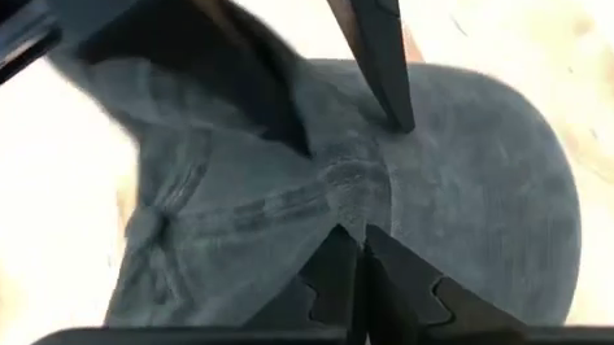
1. What distance separates the point at (323,119) from the camera? Tell me briefly.
Maybe 13.1 centimetres.
2. What is the depth value of the point at (599,279)? Tell me briefly.
Approximately 18.3 centimetres.
3. Is the point at (417,308) nearer to the camera than the point at (404,149), or the other way round? Tell me briefly.
The point at (417,308) is closer to the camera.
4. Can you tell how far the point at (373,78) is from the camera? Tell me briefly.
Depth: 12.1 centimetres.
5. camera to the point at (557,13) distance pls
Tell me briefly.
Approximately 22.7 centimetres.
6. The point at (274,186) is how far from the camera? Tell me briefly.
Close to 14.7 centimetres.
